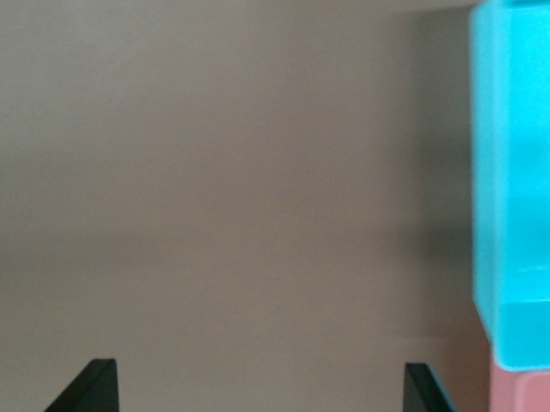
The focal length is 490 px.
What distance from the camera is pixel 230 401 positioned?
0.570m

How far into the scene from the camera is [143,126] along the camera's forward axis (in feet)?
1.620

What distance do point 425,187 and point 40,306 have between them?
1.450 feet

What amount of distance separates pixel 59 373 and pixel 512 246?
52.6cm

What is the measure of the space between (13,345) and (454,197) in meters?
0.521

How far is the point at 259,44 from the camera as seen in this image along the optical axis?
0.460 meters

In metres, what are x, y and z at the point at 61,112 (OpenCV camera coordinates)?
(-0.215, -0.094, 0.499)

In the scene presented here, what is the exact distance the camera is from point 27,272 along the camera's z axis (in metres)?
0.552

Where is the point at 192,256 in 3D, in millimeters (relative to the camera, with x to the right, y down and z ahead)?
(-87, 54, 526)

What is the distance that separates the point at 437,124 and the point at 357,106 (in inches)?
3.09

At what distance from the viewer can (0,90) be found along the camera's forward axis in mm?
499

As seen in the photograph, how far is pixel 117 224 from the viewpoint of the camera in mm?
525

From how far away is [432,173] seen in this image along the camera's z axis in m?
0.476

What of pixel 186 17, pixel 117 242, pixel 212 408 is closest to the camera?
pixel 186 17

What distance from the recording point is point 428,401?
12.2 centimetres

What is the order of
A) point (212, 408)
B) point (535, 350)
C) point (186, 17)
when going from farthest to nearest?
point (212, 408)
point (186, 17)
point (535, 350)

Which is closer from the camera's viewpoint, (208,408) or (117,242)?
(117,242)

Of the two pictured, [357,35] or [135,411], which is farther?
[135,411]

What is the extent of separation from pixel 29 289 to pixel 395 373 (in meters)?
0.419

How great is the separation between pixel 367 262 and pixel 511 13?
27.5 cm

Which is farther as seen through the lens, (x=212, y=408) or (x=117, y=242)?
(x=212, y=408)

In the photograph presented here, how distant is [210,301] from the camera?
1.767 ft

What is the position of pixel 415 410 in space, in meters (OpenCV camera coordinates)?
(0.038, 0.056, 0.132)
